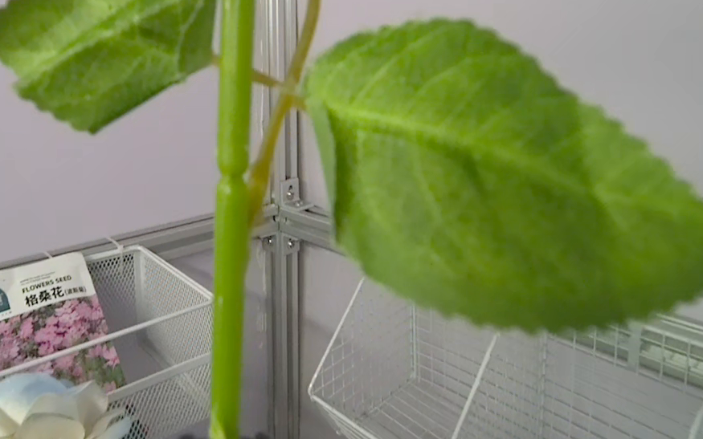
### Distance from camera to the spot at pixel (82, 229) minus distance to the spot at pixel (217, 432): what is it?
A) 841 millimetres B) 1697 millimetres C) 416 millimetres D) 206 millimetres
C

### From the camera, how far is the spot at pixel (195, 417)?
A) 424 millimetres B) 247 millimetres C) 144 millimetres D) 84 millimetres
A

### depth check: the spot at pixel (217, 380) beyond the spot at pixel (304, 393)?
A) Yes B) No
B

